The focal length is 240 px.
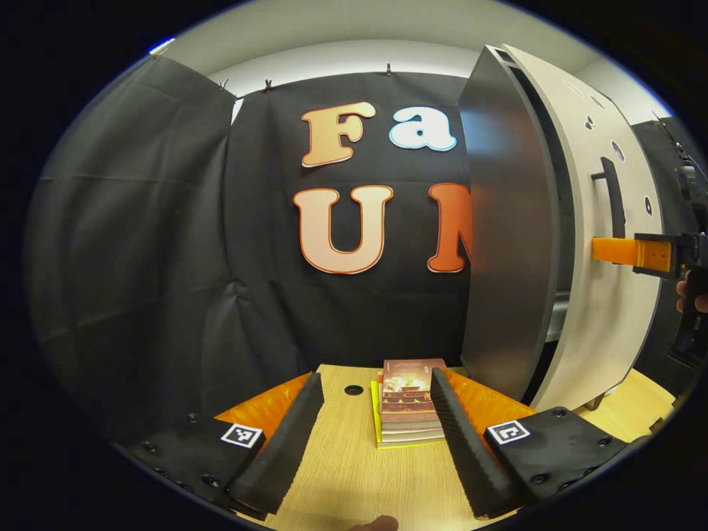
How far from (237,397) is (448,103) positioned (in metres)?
1.452

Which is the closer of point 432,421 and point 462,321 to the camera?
point 432,421

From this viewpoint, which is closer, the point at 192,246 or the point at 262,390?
the point at 192,246

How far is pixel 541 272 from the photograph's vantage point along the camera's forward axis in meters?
0.233

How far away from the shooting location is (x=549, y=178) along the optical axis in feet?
0.645

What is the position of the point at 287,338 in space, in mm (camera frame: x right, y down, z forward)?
(-261, 315, 850)

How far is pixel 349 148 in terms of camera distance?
2.375ft

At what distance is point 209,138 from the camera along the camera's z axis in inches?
24.52

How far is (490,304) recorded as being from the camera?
1.326 feet

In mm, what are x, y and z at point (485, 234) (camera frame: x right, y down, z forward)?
(273, -75, 440)

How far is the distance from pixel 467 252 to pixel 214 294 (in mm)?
806

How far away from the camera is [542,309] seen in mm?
225

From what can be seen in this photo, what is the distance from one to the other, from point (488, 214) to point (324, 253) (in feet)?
1.651

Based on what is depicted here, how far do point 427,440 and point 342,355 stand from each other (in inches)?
19.25

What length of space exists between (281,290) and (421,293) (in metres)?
0.483

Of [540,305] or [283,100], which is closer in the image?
[540,305]

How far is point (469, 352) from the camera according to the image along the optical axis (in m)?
0.501

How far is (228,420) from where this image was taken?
0.077 meters

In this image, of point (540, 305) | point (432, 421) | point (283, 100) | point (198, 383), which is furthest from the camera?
point (283, 100)

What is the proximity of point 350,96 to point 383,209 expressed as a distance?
0.570 meters

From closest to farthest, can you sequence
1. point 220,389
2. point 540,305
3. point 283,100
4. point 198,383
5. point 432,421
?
point 540,305 → point 432,421 → point 198,383 → point 220,389 → point 283,100

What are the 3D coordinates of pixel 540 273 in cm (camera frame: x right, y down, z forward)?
(23.7, 1.1, 23.5)

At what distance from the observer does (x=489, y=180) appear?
0.391 metres
